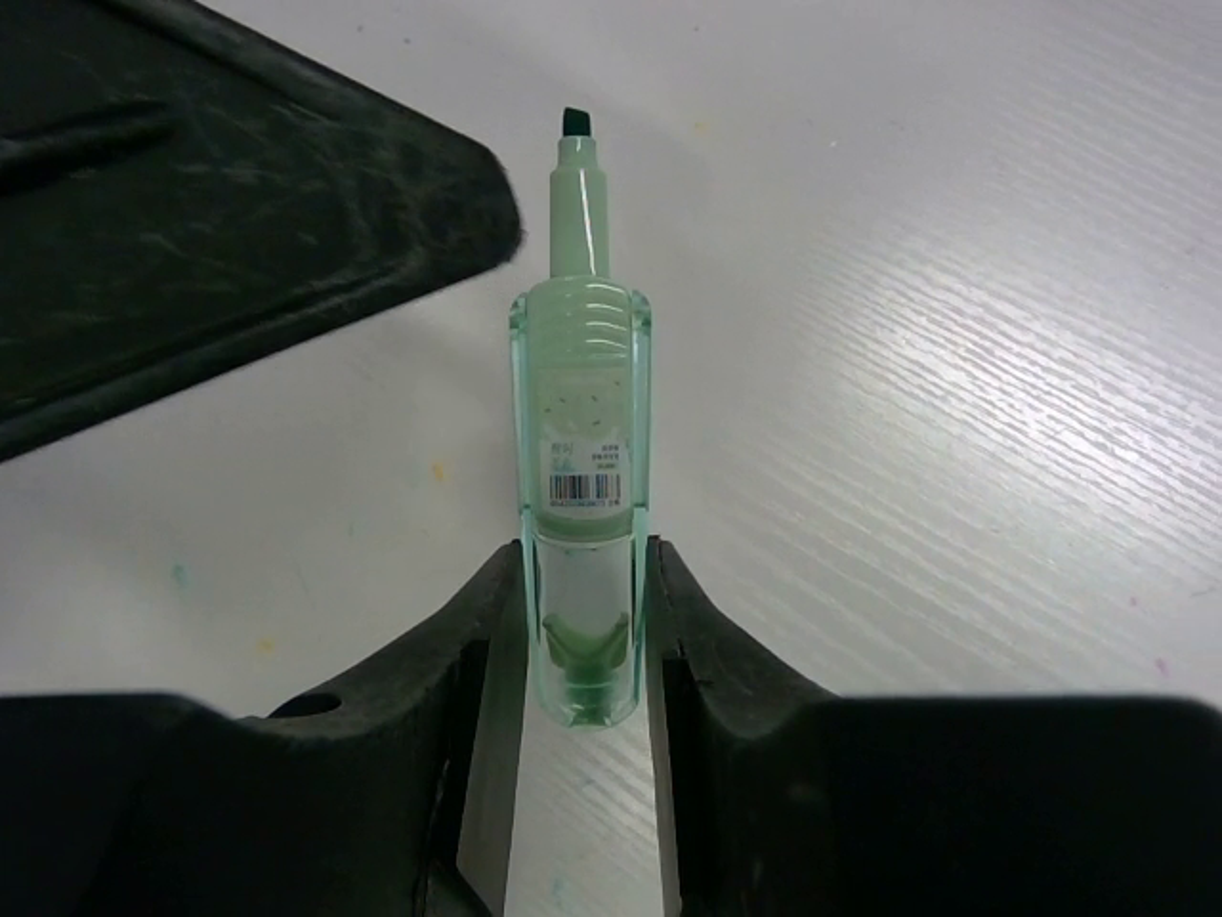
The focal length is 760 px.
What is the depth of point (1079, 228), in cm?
18.4
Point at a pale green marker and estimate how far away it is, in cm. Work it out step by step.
Position in the image: (577, 440)
Edge pixels: (569, 109), (601, 724)
Span in the image = sqrt((601 - 569)^2 + (724 - 109)^2) = 616 px
Real span ≈ 11.9 cm
Distance from the camera = focal length * real span / span in the image = 760 * 11.9 / 616 = 14.7 cm
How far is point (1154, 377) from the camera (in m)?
0.179
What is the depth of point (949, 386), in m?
0.186
